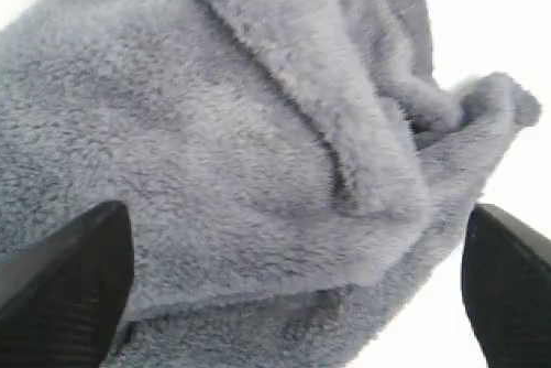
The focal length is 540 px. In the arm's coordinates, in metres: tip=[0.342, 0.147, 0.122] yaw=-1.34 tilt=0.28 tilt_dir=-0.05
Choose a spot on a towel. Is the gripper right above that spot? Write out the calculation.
Towel: at (228, 79)
Spot straight below the gripper: (281, 212)
Offset right in the picture ≈ -0.017 m
Offset up in the picture ≈ 0.041 m
Picture right, in the arm's axes = (cos(yaw), sin(yaw)) = (cos(-1.34), sin(-1.34)) = (0.229, -0.973)
Picture up, in the arm's axes = (-sin(yaw), cos(yaw)) = (0.973, 0.229)
Move = offset right × picture right + offset up × picture up = -0.017 × (0.229, -0.973) + 0.041 × (0.973, 0.229) = (0.036, 0.026) m
Goal = tip + move = (0.342, 0.147) + (0.036, 0.026) = (0.378, 0.173) m
Length of the move = √(0.036² + 0.026²) = 0.044 m
Lined up (within 0.02 m)? 0.044 ≥ 0.02, so no
